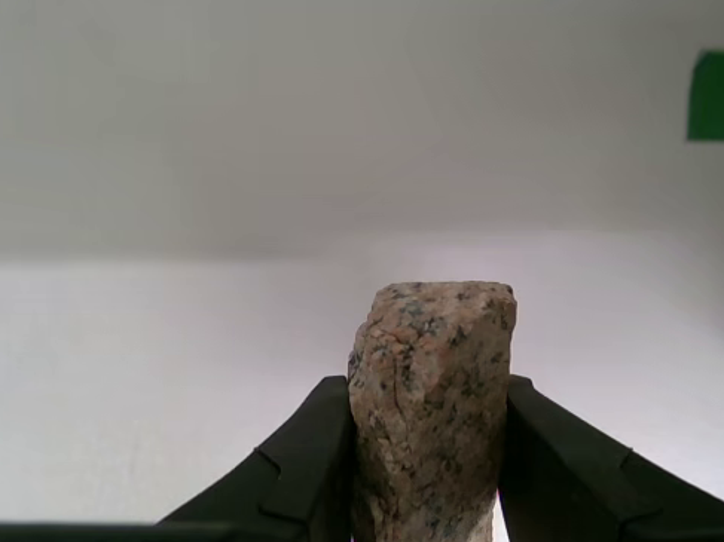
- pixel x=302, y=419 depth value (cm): 8
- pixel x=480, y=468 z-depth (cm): 9
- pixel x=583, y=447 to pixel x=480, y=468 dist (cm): 2
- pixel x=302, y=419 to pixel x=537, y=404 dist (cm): 4
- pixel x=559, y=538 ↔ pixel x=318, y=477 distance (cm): 3
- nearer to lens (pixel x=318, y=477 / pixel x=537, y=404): pixel x=318, y=477
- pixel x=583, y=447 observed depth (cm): 7
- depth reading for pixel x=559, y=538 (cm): 7
